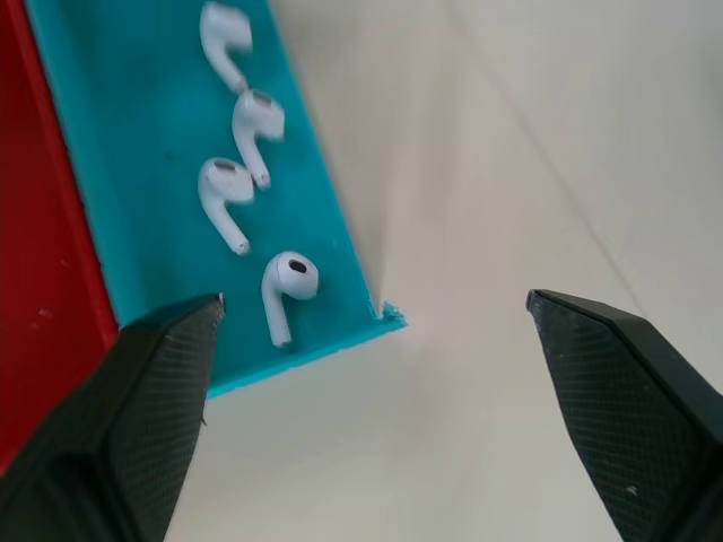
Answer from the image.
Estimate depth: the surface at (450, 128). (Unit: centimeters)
20.3 cm
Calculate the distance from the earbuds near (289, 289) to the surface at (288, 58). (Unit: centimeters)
10.4 cm
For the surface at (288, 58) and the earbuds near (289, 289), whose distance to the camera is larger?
the surface at (288, 58)
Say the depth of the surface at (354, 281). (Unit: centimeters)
16.4 cm
